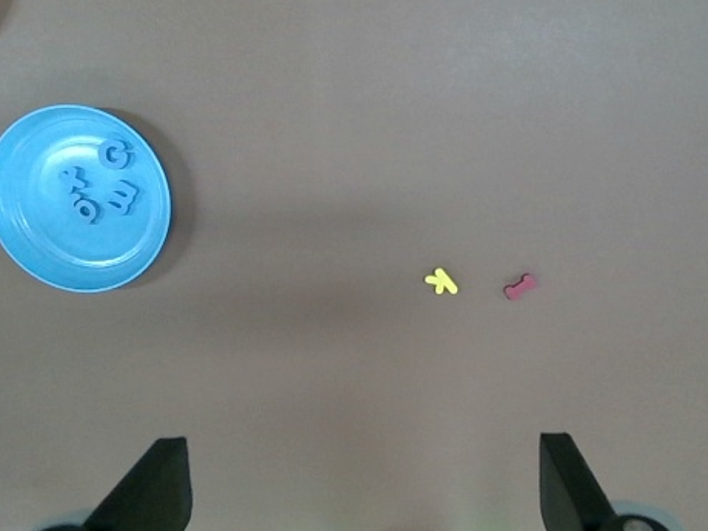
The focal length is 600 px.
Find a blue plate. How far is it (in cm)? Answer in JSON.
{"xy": [77, 196], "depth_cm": 63.3}
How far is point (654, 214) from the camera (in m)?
0.63
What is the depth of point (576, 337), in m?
0.66
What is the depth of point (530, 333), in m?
0.66
